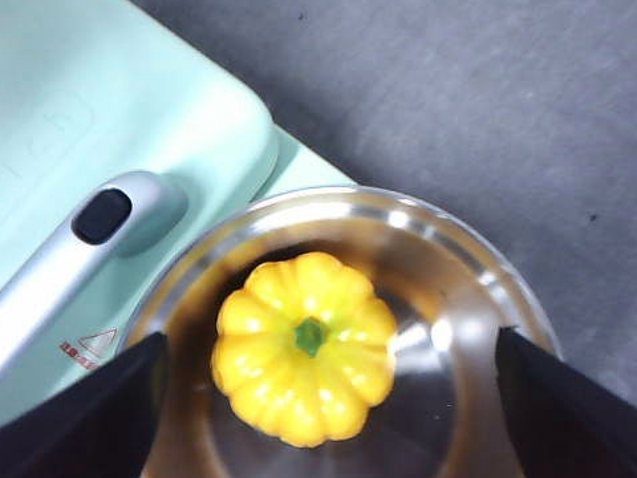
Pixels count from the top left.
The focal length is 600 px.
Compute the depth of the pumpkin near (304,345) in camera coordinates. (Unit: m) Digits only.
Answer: 0.241
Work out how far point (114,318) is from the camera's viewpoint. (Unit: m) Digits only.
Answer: 0.261
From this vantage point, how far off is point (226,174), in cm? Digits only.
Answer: 27.3
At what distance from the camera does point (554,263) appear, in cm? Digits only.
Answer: 35.6
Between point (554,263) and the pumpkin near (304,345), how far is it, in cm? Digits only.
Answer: 18.8
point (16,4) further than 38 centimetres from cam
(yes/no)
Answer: No.
